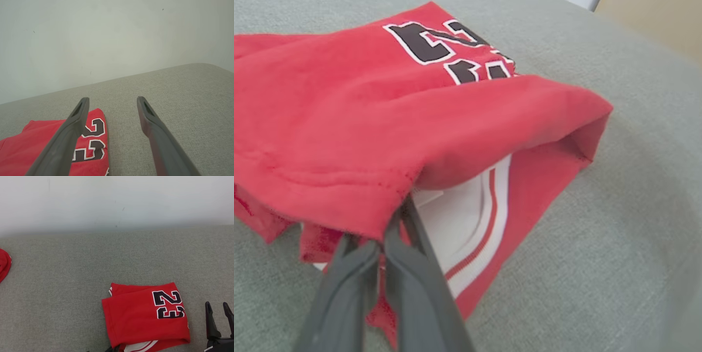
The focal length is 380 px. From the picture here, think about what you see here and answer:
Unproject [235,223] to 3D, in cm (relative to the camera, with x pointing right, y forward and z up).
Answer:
(-10.0, 14.5, -2.0)

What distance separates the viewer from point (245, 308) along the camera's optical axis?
0.405 ft

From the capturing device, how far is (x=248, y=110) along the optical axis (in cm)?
15.9

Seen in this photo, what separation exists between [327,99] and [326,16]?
0.18 meters

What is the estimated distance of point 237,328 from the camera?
11.8 centimetres

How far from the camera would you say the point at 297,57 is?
0.622ft

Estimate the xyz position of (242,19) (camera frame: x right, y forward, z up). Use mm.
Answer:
(-180, 272, 128)

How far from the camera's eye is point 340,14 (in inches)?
12.94

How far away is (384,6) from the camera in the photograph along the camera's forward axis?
371 mm

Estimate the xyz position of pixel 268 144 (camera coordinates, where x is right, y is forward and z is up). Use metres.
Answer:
(-0.084, 0.146, 0.014)

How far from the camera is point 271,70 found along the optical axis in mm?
179

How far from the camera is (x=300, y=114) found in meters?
0.17

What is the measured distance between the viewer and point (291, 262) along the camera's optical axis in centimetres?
14.3
